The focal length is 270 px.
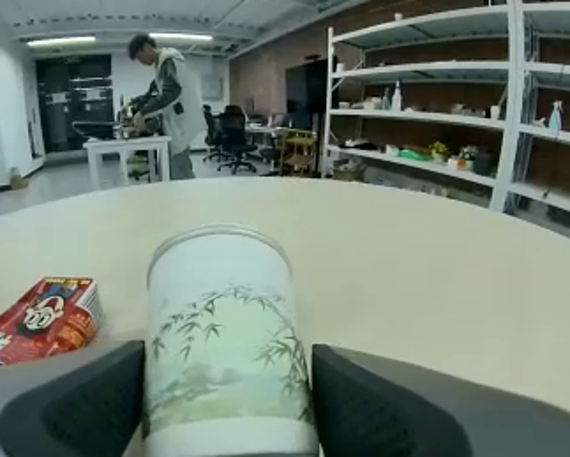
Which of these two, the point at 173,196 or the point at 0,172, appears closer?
the point at 173,196

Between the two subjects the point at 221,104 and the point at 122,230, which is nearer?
the point at 122,230

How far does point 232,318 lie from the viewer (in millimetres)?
87

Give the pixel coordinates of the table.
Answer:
(514,290)

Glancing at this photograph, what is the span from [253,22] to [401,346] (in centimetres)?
620.1

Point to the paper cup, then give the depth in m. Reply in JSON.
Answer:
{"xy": [219, 323], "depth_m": 0.085}

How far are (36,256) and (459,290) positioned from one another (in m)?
0.41

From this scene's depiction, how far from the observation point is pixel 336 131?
12.036 ft

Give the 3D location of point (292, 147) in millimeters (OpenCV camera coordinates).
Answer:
(100, -964, 3124)

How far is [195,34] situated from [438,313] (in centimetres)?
591.9

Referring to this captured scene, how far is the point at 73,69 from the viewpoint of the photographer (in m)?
4.22

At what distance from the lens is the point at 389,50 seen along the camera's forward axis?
285.3 centimetres

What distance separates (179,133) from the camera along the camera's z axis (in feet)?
5.89

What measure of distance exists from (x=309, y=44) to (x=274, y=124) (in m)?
1.50

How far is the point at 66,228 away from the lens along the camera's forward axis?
265 millimetres

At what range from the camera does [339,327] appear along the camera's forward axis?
17.6 centimetres

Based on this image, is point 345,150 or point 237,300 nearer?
point 237,300

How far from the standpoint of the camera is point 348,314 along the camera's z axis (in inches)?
7.40

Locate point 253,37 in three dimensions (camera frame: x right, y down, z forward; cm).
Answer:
(-54.6, -415.5, 503.7)

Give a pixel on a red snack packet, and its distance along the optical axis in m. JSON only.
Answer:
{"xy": [27, 323], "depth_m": 0.106}
